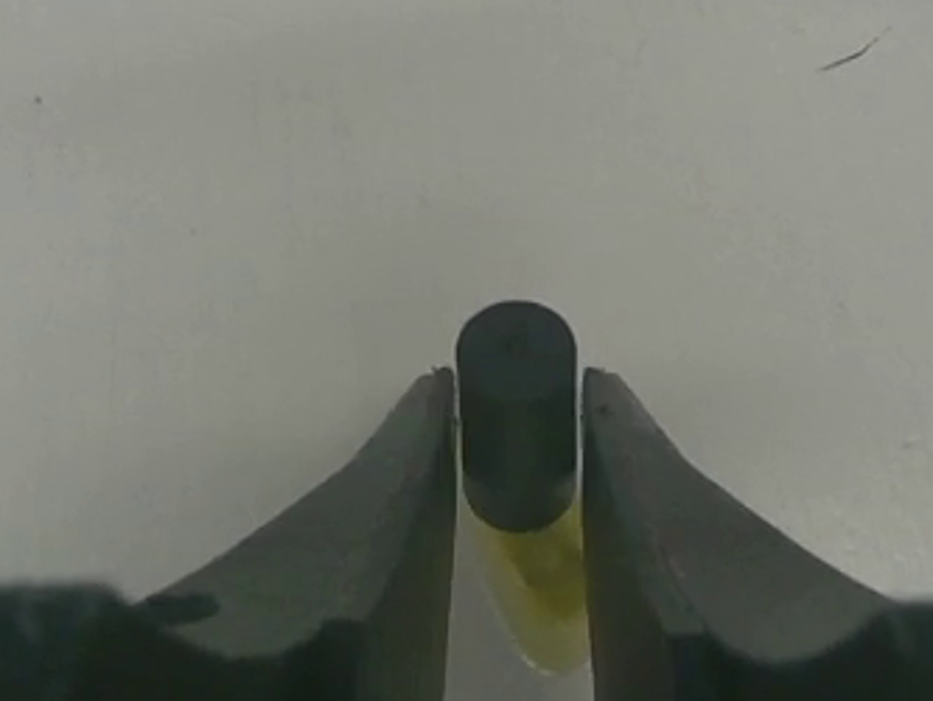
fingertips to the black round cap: 19mm
